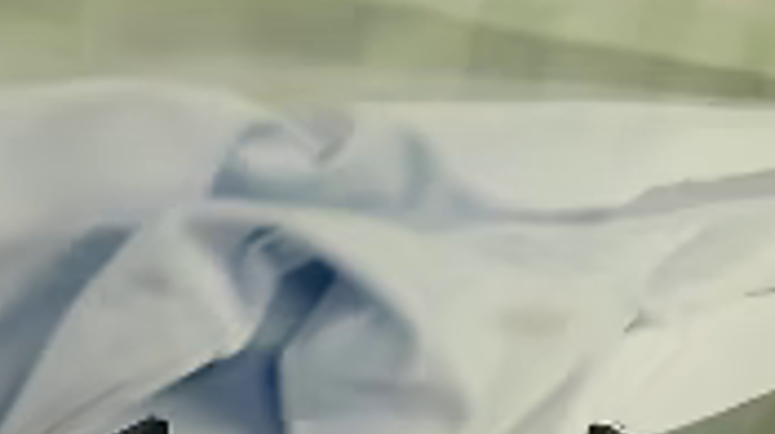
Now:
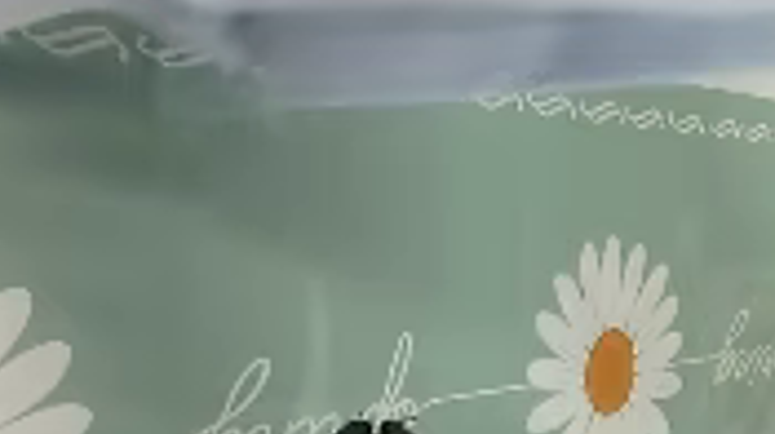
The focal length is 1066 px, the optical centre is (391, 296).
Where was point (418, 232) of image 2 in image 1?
out of view
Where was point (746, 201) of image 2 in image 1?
[763, 414]
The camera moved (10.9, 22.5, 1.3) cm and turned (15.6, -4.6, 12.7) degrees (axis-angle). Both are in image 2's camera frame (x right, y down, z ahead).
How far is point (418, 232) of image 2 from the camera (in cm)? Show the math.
Same point in image 1: out of view, so can't triangulate
Depth ~ 38.6 cm
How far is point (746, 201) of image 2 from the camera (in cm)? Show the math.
Same point in image 1: (763, 414)
Lens distortion: small
Without the rotation = (763, 414) rotated by (-15.6, 4.6, -12.7) degrees = (941, 625)
Disparity in y = 625 - 201 = 424 px
Pixels from centre = 625 - 296 = 329 px
Depth = (focal length * move down - pixels from centre * move ahead) / disparity = (1066 * 22.5 - 329 * 1.3) / 424 = (23985 - 427.7) / 424 = 23557.3 / 424 = 55.6 cm
